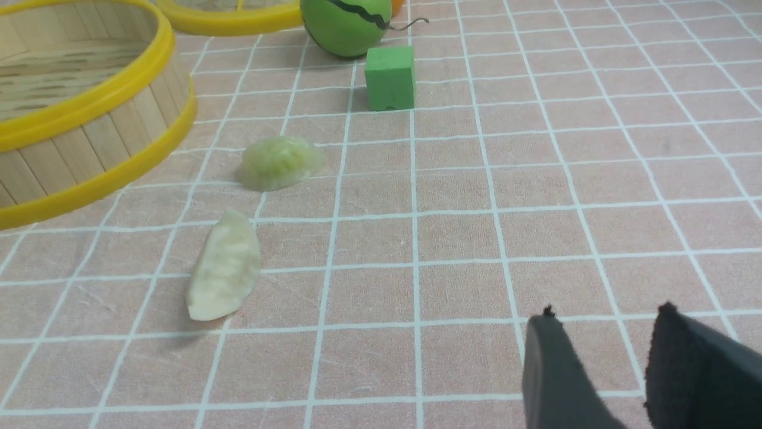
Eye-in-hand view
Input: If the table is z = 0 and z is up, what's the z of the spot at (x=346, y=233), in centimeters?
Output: 0 cm
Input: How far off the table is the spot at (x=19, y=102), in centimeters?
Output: 3 cm
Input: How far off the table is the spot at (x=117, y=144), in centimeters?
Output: 3 cm
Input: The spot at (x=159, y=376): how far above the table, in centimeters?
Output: 0 cm
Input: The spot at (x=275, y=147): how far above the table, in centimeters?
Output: 2 cm
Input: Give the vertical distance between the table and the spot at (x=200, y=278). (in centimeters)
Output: 2 cm
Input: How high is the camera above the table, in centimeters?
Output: 22 cm
